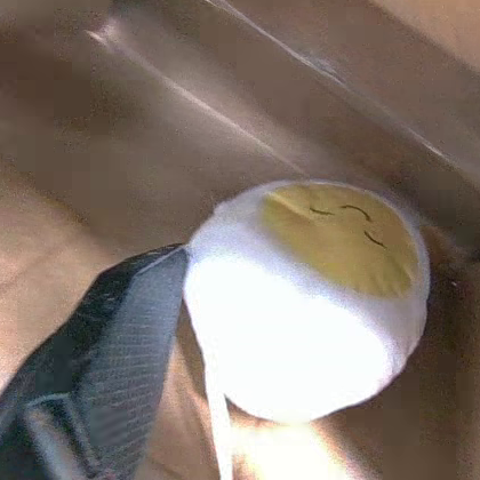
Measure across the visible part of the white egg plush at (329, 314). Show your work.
True size ≈ 6.0 cm
Edge pixels: (198, 342), (427, 294)
Size in pixels = √((427 - 198)² + (342 - 294)²) = 234 px
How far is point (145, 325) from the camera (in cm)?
8.2
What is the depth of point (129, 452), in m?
0.07
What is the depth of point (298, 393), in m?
0.10
